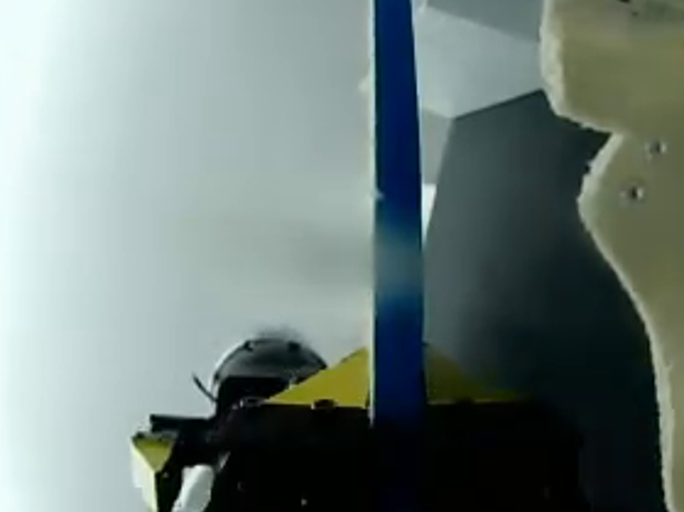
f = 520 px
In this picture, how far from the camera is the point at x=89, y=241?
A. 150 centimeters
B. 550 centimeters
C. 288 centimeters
A
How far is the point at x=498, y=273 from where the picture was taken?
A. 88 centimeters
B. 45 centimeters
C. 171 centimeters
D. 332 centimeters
B
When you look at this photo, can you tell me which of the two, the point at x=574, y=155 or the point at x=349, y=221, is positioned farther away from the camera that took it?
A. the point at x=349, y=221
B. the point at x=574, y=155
A
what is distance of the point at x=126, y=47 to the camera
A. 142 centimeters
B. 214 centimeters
A
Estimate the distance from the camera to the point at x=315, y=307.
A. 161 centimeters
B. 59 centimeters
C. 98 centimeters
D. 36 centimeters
A
